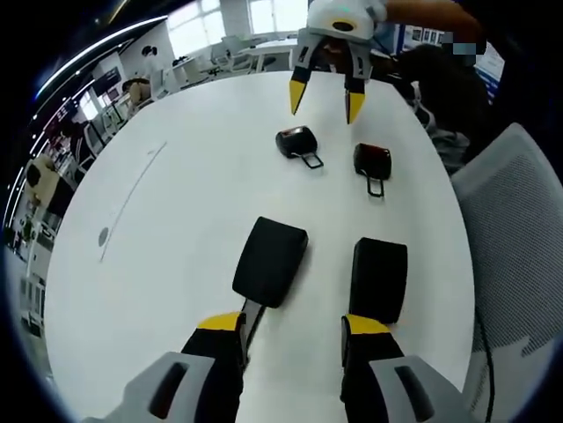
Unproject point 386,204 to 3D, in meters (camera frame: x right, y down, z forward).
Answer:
(0.121, -0.026, 0.209)

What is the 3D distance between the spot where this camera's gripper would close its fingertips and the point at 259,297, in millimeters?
45

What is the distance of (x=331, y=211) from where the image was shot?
0.209 m

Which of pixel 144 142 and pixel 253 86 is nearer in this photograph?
pixel 144 142

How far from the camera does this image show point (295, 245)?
0.532ft

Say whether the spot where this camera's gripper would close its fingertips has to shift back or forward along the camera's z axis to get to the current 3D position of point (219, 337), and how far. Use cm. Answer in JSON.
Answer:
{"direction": "back", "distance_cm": 4.1}

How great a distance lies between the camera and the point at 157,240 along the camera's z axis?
208mm

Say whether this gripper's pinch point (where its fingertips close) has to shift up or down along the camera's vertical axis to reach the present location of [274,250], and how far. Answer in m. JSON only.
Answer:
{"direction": "up", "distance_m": 0.036}

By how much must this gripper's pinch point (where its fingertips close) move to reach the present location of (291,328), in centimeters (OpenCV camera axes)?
(-0.2, 3.8, 3.9)

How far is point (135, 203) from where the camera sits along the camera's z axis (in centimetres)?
24.7

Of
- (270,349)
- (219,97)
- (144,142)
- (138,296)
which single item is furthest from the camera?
(219,97)

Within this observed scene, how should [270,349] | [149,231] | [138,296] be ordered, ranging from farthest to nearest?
[149,231] > [138,296] > [270,349]

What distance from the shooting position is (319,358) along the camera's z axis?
138mm

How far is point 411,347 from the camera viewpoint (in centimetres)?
12.9

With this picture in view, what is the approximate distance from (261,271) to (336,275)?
0.074m

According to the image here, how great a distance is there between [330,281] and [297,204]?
0.311 ft

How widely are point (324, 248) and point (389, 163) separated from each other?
0.146 metres

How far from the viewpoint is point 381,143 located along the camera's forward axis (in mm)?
266

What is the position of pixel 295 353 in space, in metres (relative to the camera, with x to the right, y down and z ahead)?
(0.005, 0.119, 0.142)

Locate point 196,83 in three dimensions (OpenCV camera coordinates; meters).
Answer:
(-1.573, -2.385, 2.159)

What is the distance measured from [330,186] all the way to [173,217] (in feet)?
0.708

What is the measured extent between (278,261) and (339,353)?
106 mm

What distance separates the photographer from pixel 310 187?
227mm

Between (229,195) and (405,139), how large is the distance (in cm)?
32.1

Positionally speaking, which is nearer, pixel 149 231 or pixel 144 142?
pixel 149 231

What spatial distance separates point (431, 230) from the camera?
7.36 inches

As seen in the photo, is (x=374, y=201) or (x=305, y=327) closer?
(x=305, y=327)
